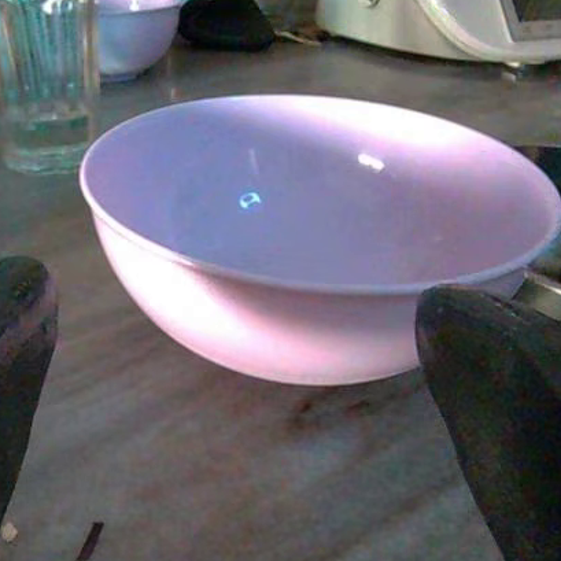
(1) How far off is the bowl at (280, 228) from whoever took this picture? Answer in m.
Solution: It's 0.224 m away.
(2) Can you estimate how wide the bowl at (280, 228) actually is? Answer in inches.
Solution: roughly 4.5 in
